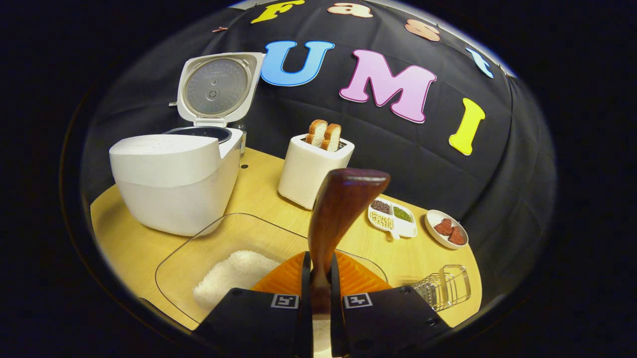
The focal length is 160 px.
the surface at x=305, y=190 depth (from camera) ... 0.364 m
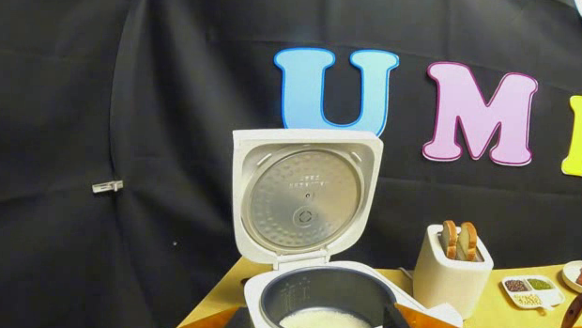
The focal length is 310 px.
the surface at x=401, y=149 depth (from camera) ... 0.743 m
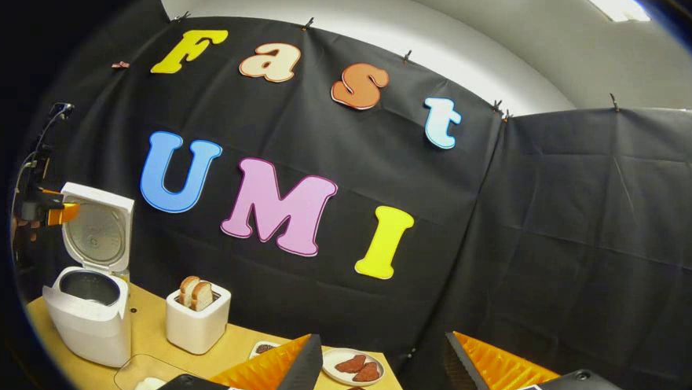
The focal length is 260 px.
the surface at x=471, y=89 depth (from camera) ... 1.183 m
